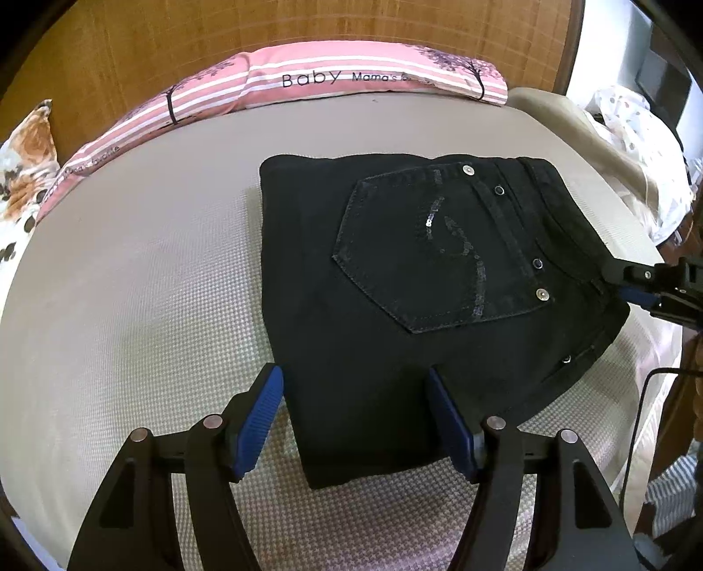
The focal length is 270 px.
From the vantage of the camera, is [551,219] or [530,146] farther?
[530,146]

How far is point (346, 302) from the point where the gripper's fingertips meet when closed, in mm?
35

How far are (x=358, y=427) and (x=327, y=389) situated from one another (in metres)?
0.023

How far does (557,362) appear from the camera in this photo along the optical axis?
0.125m

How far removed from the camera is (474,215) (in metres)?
0.171

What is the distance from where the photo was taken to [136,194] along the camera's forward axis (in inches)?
9.63

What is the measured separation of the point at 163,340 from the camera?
159mm

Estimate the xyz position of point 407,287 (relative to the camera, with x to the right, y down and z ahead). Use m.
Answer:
(0.031, -0.005, 0.150)

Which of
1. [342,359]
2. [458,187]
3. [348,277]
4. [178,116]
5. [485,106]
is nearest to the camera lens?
[342,359]

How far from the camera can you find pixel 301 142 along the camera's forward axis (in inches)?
11.19

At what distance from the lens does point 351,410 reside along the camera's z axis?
119 mm

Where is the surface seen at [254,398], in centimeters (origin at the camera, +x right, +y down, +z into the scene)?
(-3.5, 3.6, 8.7)

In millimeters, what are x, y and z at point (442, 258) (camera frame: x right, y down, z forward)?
(55, -23, 158)

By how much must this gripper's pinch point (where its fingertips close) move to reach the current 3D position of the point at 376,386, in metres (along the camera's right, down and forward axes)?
(0.012, 0.008, -0.006)

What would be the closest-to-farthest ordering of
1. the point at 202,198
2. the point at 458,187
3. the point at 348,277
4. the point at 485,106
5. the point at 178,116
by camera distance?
the point at 348,277
the point at 458,187
the point at 202,198
the point at 178,116
the point at 485,106

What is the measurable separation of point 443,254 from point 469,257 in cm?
1.8

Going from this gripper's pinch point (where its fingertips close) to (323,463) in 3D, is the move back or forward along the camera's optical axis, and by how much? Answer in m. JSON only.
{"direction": "back", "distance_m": 0.021}

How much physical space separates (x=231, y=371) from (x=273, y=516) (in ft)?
0.308

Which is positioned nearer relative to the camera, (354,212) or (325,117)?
(354,212)

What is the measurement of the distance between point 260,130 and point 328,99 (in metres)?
0.144

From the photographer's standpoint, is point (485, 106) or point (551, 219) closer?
point (551, 219)

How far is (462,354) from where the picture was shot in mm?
131

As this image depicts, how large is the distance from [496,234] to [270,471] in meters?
0.207

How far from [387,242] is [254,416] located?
0.401 feet

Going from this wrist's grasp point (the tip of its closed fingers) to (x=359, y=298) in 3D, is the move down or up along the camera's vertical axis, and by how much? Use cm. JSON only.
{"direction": "up", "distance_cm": 3.3}

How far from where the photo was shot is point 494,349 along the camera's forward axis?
13.1cm

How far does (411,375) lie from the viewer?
126 mm
